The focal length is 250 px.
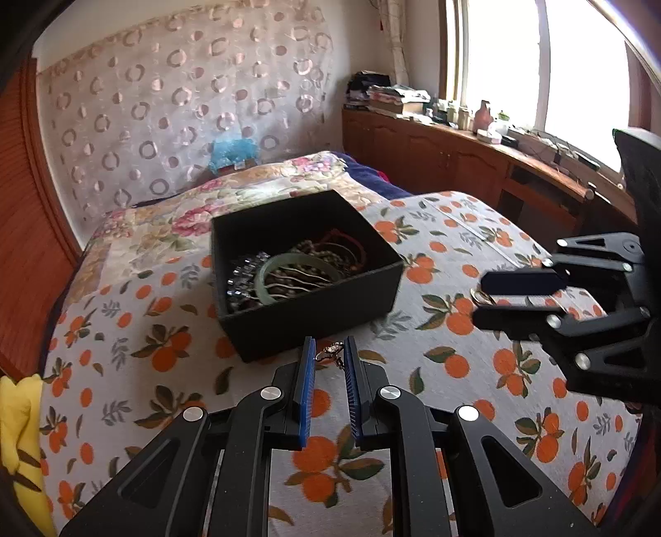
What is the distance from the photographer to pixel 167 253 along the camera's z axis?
0.751 metres

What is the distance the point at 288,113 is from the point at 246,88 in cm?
40.7

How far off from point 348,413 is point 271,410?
0.095 metres

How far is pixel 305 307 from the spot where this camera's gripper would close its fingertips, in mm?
34

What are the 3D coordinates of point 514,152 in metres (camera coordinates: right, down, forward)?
(0.962, -0.671, 0.934)

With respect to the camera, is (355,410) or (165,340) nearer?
(355,410)

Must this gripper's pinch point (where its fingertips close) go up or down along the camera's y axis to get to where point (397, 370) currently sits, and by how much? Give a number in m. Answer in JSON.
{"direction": "down", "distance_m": 0.029}

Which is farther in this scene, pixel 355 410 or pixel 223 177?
pixel 223 177

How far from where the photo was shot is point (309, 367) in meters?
0.095

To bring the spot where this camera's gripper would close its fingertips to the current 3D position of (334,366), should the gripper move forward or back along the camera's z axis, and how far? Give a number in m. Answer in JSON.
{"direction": "forward", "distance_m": 0.043}

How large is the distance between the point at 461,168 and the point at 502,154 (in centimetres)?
28.5

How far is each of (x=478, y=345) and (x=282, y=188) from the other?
1055 millimetres

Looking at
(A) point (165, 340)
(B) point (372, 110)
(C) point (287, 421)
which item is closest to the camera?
(C) point (287, 421)

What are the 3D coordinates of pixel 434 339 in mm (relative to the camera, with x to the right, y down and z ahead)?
(83, 46, 187)

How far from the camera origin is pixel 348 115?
1.800 meters

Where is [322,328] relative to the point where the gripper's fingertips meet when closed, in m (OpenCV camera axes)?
(-0.005, -0.001, 0.049)

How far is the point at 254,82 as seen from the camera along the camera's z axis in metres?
1.394

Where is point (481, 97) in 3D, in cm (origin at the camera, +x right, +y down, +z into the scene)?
(108.3, -131.8, 121.8)

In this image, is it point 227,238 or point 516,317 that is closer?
point 516,317

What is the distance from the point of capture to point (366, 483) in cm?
11.4

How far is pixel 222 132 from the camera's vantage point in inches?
61.35

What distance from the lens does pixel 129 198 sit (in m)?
1.423

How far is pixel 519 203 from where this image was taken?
1157mm

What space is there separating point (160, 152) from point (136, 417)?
1.947 meters

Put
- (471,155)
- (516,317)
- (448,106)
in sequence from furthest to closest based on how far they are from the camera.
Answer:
(448,106) > (471,155) > (516,317)

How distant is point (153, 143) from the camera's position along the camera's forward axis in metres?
1.297

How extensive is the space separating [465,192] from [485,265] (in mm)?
1215
